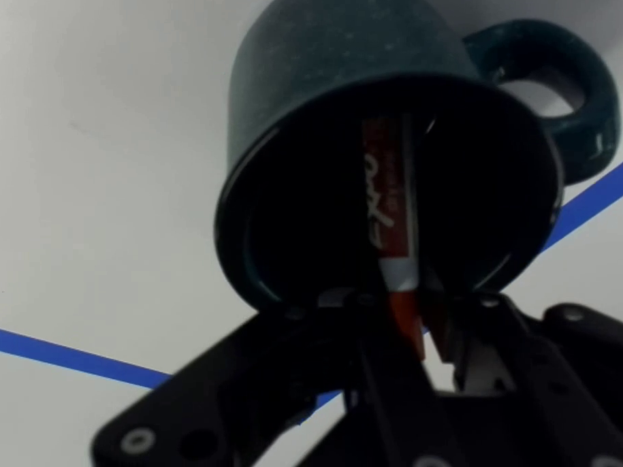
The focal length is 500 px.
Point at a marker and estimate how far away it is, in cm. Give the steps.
Position in the image: (392, 209)
Endpoints: (370, 239), (417, 236)
Span in the image = √((417 - 370)² + (239 - 236)²) = 47 px
Real span ≈ 1.5 cm
Distance from the camera = focal length · real span / span in the image = 500 · 1.5 / 47 = 16.0 cm
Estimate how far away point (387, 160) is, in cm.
15.7
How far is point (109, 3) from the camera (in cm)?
18.0
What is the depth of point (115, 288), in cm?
28.8
